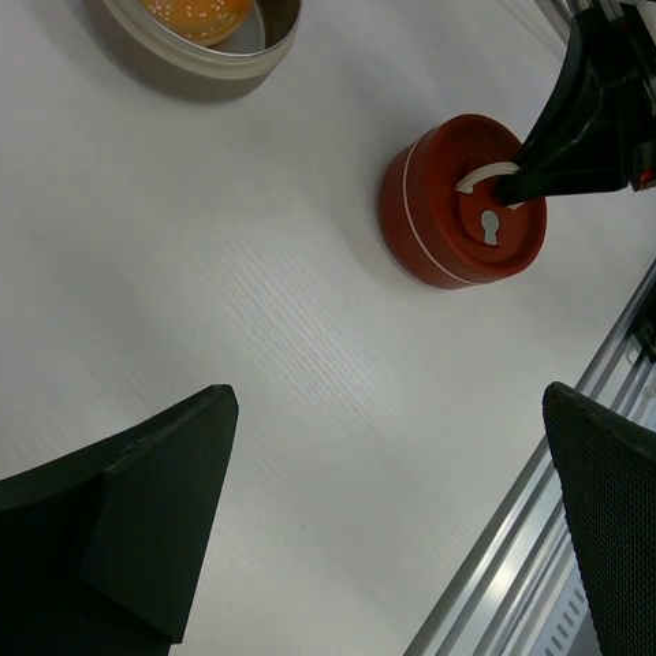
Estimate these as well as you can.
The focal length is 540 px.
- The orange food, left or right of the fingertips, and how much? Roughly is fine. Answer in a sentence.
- Measured sideways from the fingers, the position of the orange food is 10 cm left.
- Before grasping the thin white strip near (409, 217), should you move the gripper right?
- yes
